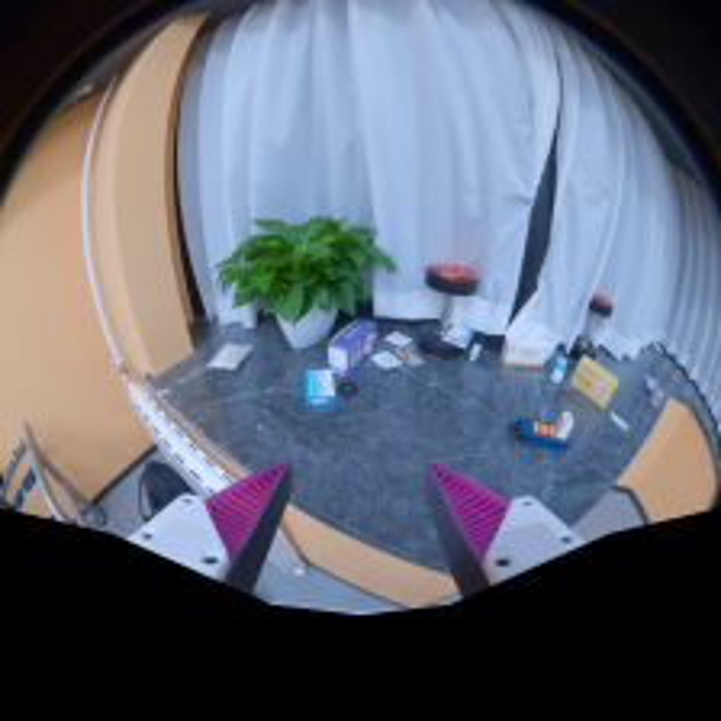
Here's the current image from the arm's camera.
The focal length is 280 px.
I'm trying to tell which is farther from the camera, the small white block near 474,352 or the blue box near 320,384.
Answer: the small white block
Work out whether the grey table near 387,452 or the white pot near 307,329 is the more distant one.
Answer: the white pot
Estimate depth: the pale box near 352,339.
Answer: approximately 77.1 centimeters
